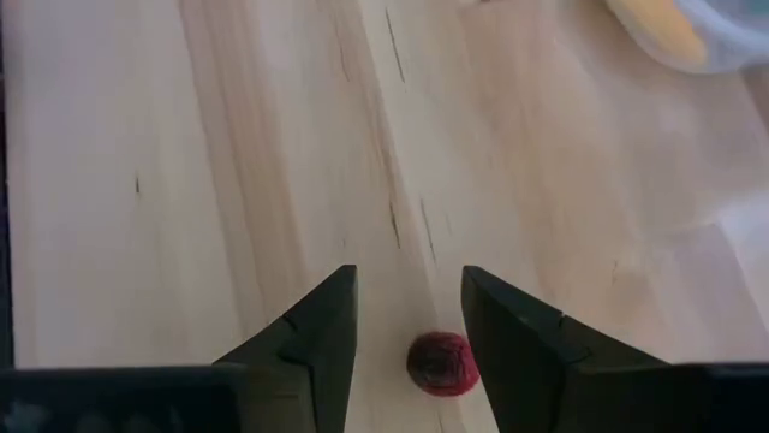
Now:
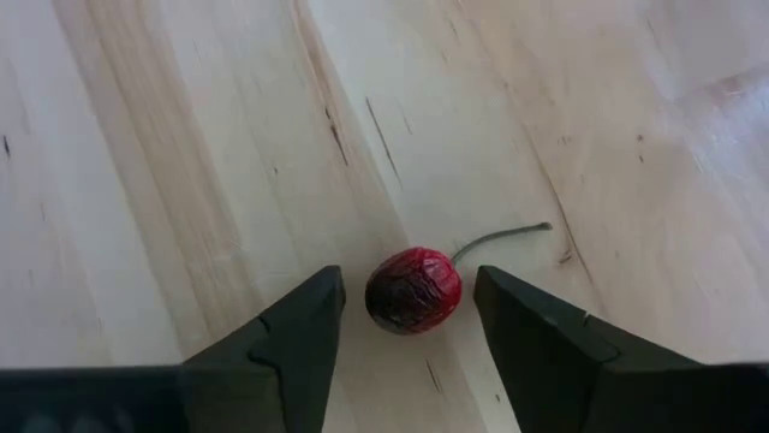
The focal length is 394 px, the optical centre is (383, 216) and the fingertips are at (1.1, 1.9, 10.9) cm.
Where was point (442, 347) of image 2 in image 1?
[454, 411]
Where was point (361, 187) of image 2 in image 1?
[407, 267]
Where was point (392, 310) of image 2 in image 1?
[426, 369]
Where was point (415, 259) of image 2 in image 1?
[445, 344]
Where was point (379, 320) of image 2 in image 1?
[414, 374]
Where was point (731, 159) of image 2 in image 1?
[677, 292]
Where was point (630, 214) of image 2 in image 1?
[600, 321]
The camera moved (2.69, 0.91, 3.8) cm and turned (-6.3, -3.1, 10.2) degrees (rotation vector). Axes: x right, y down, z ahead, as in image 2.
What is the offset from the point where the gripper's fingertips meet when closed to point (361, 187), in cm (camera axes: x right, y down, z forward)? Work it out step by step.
Same point in image 1: (407, 267)
Lens distortion: small
Corrected for the turn = (407, 267) rotated by (6.3, 3.1, -10.2) degrees = (433, 217)
Shift in x = 433 − 361 = 72 px
Pixels from centre = 433 − 383 = 50 px
Depth = (focal length × move right − pixels from centre × move ahead) ÷ shift = (394 × 2.69 − 50 × 3.8) ÷ 72 = (1059.86 − 190) ÷ 72 = 869.86 ÷ 72 = 12.1 cm
Right of the camera = (x − centre x) × depth ÷ focal length = (361 − 383) × 12.1 ÷ 394 = -0.7 cm
Down from the camera = (y − centre y) × depth ÷ focal length = (187 − 216) × 12.1 ÷ 394 = -0.9 cm
Offset = (right, down, depth) − fingertips = (-0.7, -0.9, 12.1) − (1.1, 1.9, 10.9) = (-1.8, -2.8, 1.2) cm
Between the fingers? no
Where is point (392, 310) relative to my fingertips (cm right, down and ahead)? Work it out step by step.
Same point in image 1: (426, 369)
Lens distortion: small
Corrected for the turn = (426, 369) rotated by (6.3, 3.1, -10.2) degrees = (468, 311)
Shift in x = 468 − 392 = 76 px
Pixels from centre = 468 − 383 = 85 px
Depth = (focal length × move right − pixels from centre × move ahead) ÷ shift = (394 × 2.69 − 85 × 3.8) ÷ 76 = (1059.86 − 323) ÷ 76 = 736.86 ÷ 76 = 9.7 cm
Right of the camera = (x − centre x) × depth ÷ focal length = (392 − 383) × 9.7 ÷ 394 = 0.2 cm
Down from the camera = (y − centre y) × depth ÷ focal length = (310 − 216) × 9.7 ÷ 394 = 2.3 cm
Offset = (right, down, depth) − fingertips = (0.2, 2.3, 9.7) − (1.1, 1.9, 10.9) = (-0.9, 0.4, -1.2) cm
Between the fingers? yes
